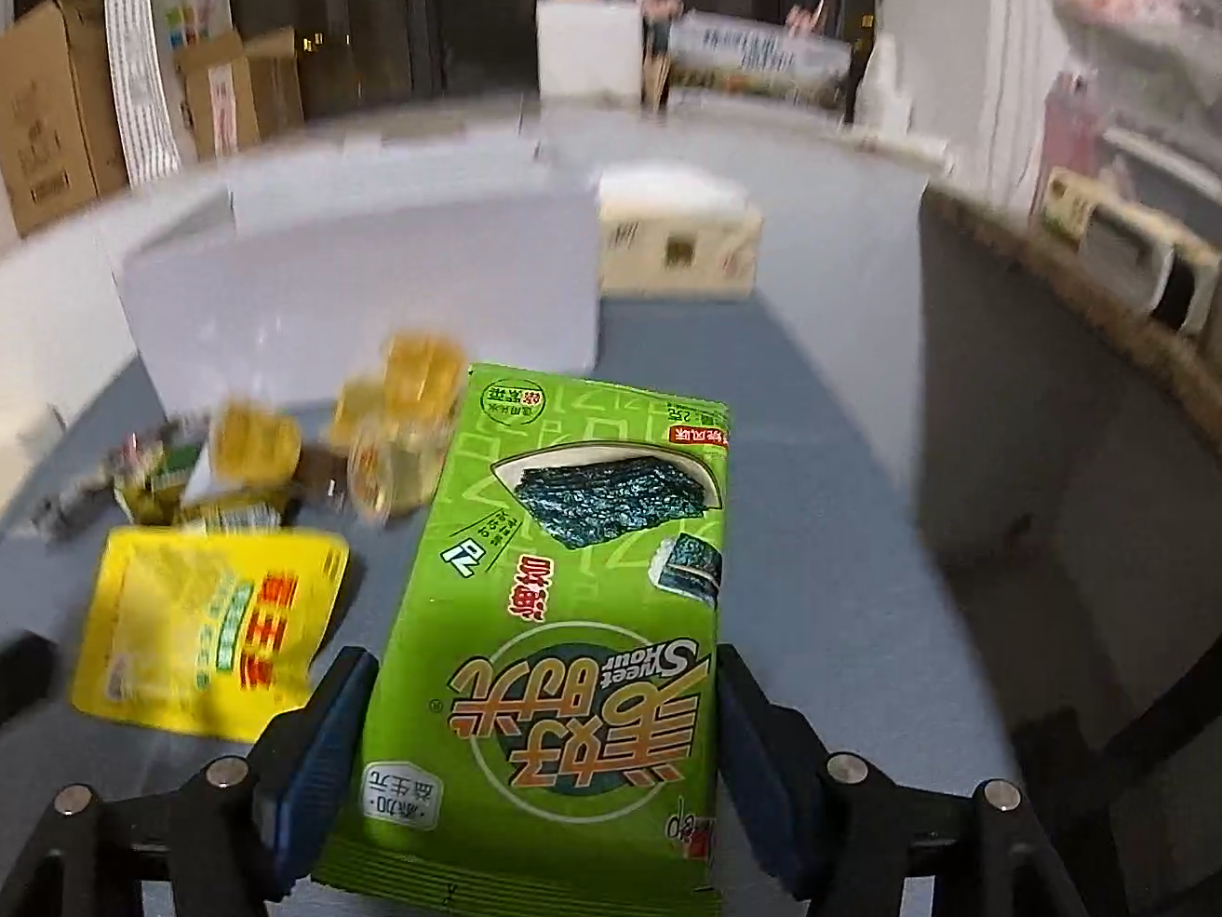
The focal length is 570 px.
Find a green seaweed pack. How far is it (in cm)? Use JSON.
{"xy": [534, 777], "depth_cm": 9.6}
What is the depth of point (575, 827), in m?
0.090
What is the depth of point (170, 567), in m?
0.208
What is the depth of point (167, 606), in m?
0.197
